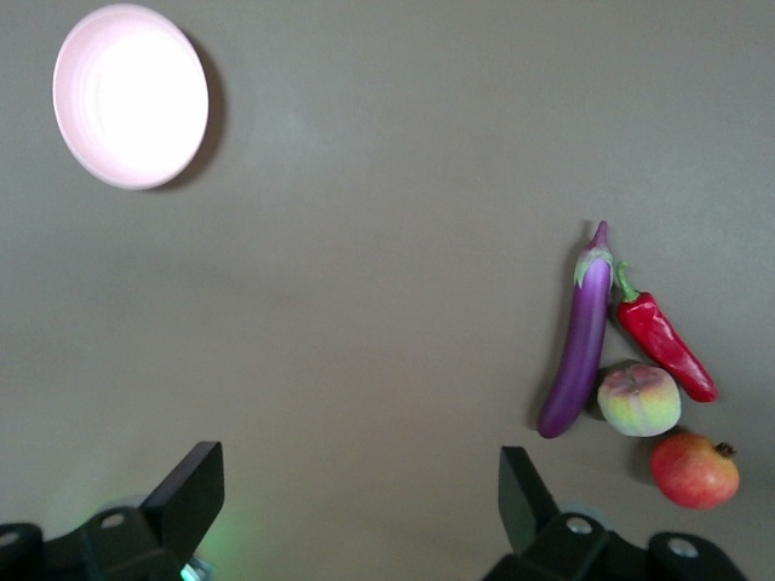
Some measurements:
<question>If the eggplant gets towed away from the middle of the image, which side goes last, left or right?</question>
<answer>Left.</answer>
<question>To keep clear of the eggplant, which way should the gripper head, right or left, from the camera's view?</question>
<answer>Left.</answer>
